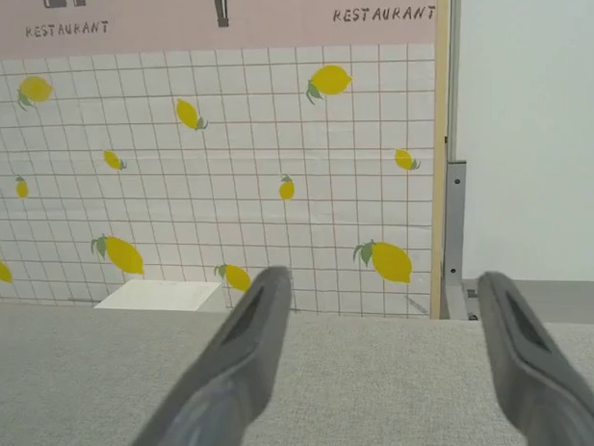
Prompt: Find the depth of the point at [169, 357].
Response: about 41.3 cm

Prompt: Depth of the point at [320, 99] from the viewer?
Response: about 87.4 cm

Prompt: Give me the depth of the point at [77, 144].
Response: about 104.4 cm

